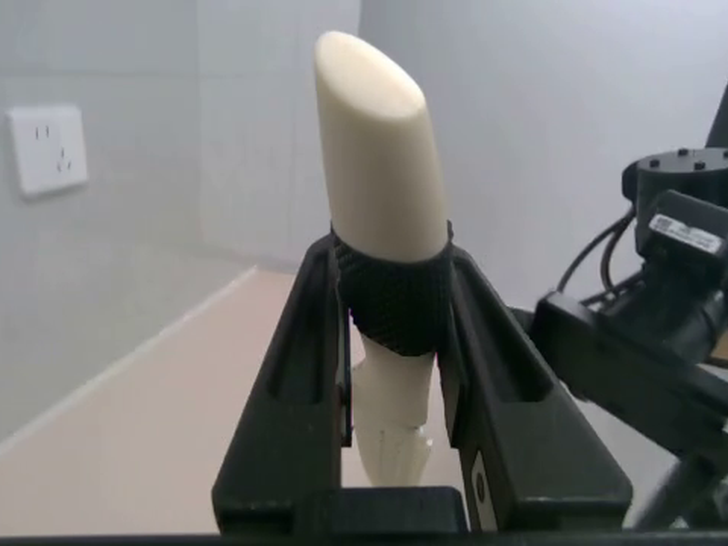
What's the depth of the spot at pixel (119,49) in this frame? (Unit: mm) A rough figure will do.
I'd say 622 mm.

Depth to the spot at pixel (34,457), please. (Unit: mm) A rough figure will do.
Around 535 mm.

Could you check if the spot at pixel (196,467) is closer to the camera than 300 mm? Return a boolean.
False

